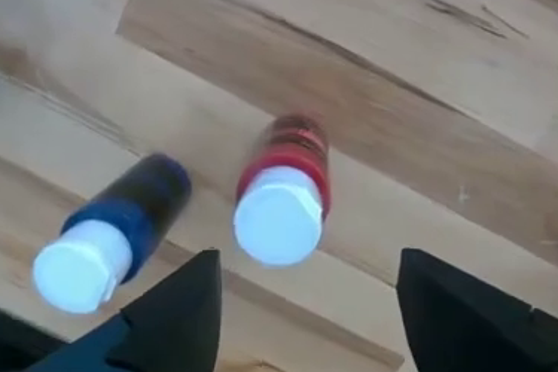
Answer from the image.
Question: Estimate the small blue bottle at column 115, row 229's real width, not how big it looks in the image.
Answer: ~3.0 centimeters

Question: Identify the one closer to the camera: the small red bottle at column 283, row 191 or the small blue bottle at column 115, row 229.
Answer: the small red bottle

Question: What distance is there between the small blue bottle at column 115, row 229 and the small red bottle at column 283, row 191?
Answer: ~7.0 centimeters

